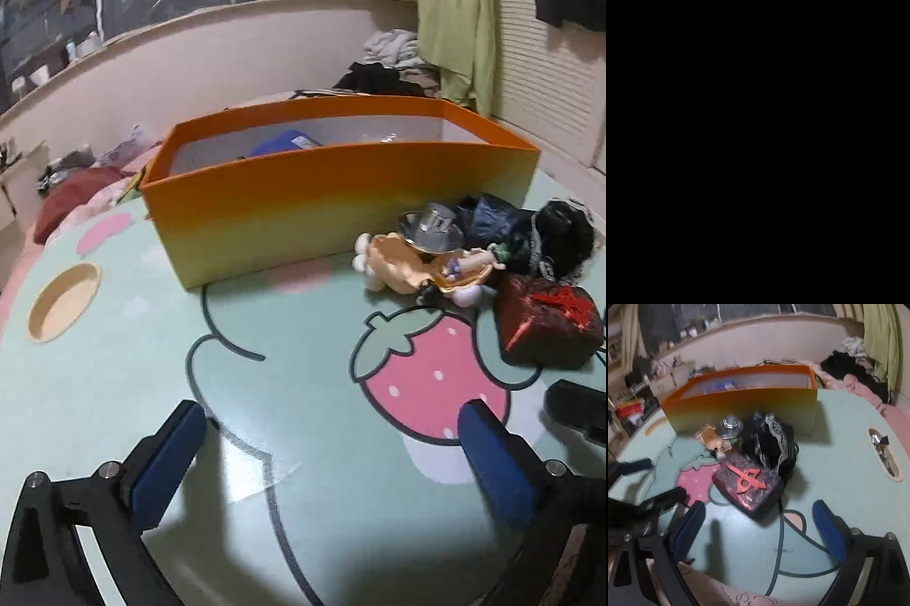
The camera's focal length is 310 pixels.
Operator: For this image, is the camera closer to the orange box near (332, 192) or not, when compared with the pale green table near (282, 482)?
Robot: nope
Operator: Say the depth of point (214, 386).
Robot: approximately 0.127 m
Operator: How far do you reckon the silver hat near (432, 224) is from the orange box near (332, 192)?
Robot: approximately 0.050 m
